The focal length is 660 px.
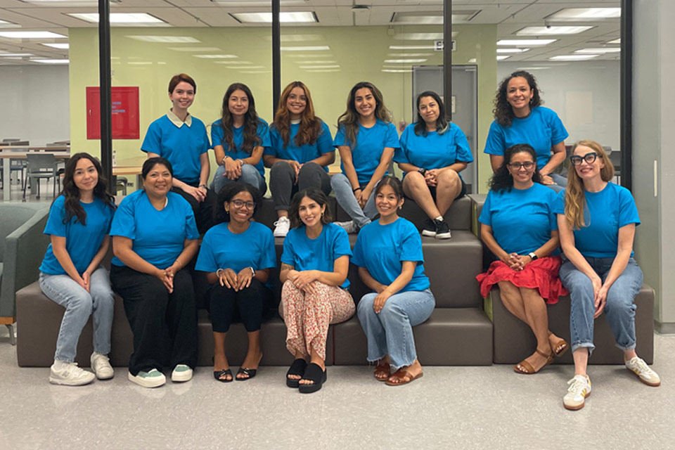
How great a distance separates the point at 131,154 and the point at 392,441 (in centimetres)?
411

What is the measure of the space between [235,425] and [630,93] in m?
3.63

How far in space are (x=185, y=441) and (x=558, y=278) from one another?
7.12 feet

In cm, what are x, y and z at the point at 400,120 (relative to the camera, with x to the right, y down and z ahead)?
(64, -107, 671)

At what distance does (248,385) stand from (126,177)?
9.86ft

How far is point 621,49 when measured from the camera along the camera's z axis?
4.81 meters

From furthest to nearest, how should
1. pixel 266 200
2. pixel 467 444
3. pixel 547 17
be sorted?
pixel 547 17 → pixel 266 200 → pixel 467 444

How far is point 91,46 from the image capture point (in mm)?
5797

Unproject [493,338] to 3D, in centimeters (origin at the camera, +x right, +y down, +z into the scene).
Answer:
(88, 64, 372)

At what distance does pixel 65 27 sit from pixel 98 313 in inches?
168

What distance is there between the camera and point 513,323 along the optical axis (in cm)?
370

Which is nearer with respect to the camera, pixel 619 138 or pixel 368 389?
pixel 368 389

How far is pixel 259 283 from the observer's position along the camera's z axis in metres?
3.63

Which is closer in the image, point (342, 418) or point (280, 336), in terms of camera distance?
point (342, 418)

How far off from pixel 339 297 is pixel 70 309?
1.46m

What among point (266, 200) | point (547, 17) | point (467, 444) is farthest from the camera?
point (547, 17)

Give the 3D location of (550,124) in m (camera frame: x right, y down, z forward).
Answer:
(1.43, -0.68, 4.42)

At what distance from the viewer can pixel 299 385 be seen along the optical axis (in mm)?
3332

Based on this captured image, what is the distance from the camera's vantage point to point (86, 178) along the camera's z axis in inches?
145

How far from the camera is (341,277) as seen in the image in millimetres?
3574

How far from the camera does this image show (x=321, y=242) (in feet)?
11.9

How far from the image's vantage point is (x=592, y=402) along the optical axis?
3.13 meters

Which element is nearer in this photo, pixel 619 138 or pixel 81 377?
pixel 81 377
